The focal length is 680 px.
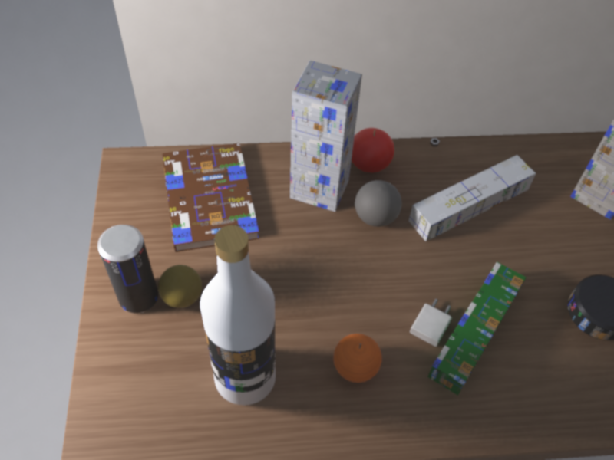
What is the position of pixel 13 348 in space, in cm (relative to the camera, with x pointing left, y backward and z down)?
(74.2, -171.8, 30.0)

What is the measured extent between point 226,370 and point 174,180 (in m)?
0.36

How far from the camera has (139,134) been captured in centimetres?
215.9

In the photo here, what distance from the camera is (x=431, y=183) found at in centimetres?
104.5

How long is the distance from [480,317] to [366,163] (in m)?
0.29

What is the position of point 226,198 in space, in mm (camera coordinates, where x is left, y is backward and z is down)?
(117, -992, -45)

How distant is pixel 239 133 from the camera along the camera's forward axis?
1.56 m

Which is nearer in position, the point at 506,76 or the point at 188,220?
the point at 188,220

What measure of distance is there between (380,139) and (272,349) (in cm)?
39.8

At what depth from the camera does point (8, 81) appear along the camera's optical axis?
228.0 cm

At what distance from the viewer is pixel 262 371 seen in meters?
0.77

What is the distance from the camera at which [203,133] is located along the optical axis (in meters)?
1.55

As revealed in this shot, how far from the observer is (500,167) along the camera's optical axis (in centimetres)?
101.6

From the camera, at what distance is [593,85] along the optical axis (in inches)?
59.72

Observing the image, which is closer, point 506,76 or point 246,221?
point 246,221

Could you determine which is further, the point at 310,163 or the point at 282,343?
the point at 310,163

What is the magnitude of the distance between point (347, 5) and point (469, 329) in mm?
716
